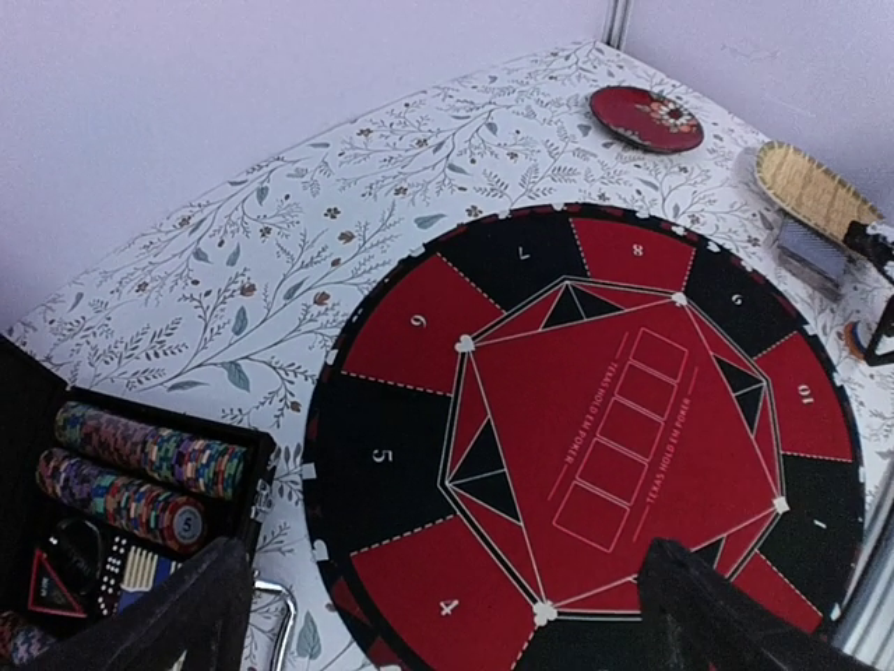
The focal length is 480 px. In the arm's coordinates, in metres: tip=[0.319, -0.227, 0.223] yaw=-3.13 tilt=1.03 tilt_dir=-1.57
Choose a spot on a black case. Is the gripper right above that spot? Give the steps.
Black case: at (35, 392)
Going straight down, the gripper lands at: (444, 597)
Gap right in the picture ≈ -0.339 m
Gap up in the picture ≈ 0.111 m
Picture right, in the arm's axes = (cos(yaw), sin(yaw)) = (cos(-3.13), sin(-3.13)) = (-1.000, -0.012)
Picture up, in the arm's axes = (-sin(yaw), cos(yaw)) = (0.012, -1.000)
Move = gap right * picture right + gap up * picture up = -0.339 * (-1.000, -0.012) + 0.111 * (0.012, -1.000) = (0.340, -0.107) m
Goal = tip + move = (0.319, -0.227) + (0.340, -0.107) = (0.659, -0.334) m
Distance to move = sqrt(0.340^2 + (-0.107)^2) = 0.356 m
Lined up (within 0.02 m)? 0.356 >= 0.02, so no
